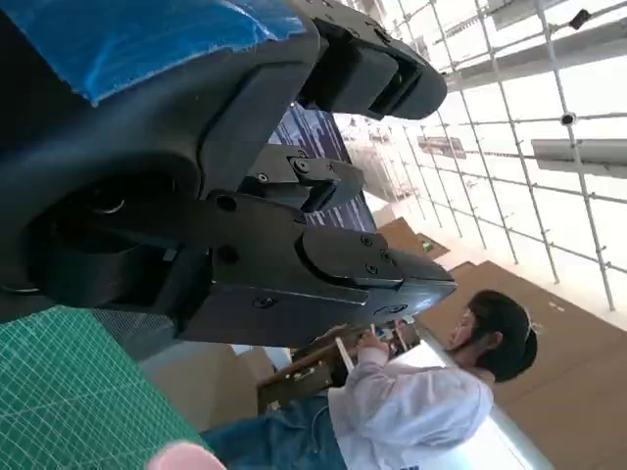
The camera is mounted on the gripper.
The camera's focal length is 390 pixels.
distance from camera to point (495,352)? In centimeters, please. Estimated at 98.5 cm.
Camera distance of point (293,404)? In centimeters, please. It's roughly 107.3 cm from the lens.
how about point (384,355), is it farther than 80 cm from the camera Yes.
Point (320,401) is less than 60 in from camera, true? Yes.
